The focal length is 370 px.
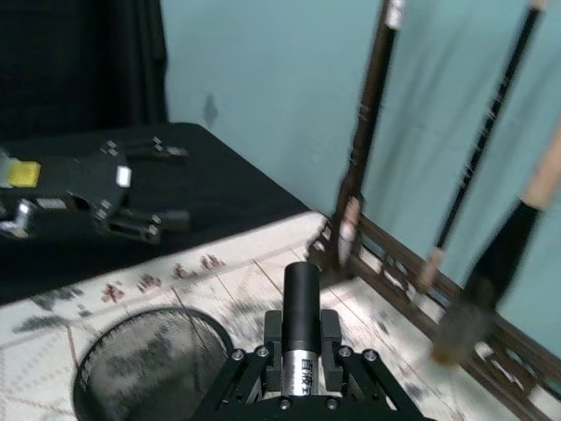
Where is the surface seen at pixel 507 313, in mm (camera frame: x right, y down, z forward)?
(221, 100, 350)

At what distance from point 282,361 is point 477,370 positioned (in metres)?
0.191

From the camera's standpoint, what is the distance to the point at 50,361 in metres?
0.305

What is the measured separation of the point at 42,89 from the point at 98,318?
791 millimetres

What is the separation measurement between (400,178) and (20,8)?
0.900 m

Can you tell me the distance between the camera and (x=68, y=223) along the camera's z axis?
460mm

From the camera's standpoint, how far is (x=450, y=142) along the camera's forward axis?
35.5cm

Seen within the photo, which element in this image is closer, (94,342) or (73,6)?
(94,342)

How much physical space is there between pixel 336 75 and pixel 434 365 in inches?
13.31

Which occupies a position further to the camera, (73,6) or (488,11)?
(73,6)

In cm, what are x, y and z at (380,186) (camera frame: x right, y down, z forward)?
(12.1, -2.9, 43.7)

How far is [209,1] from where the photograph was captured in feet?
2.096

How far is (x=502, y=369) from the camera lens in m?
0.256

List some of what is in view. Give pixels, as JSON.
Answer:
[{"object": "black water-based marker", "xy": [302, 300]}]

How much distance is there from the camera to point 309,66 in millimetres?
481

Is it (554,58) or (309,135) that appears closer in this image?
(554,58)

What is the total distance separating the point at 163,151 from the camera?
0.373m

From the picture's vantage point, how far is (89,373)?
217 mm
